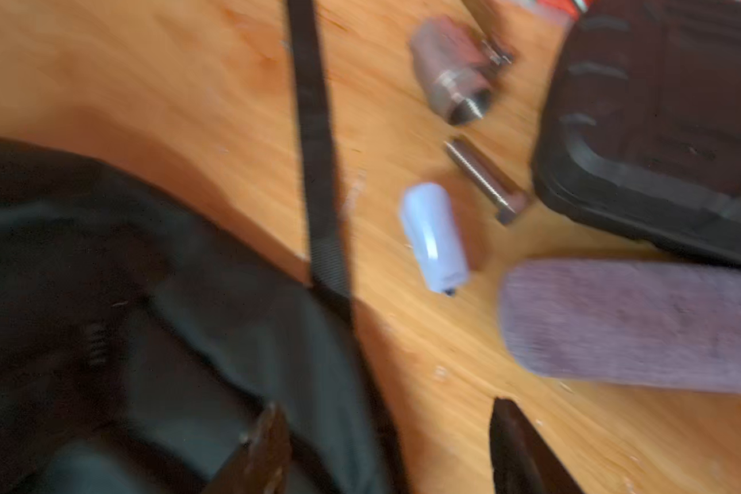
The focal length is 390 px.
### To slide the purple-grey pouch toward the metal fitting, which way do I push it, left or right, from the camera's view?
Left.

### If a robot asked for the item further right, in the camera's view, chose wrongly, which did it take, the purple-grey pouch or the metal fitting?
The metal fitting.

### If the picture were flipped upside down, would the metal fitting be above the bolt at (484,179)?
No.

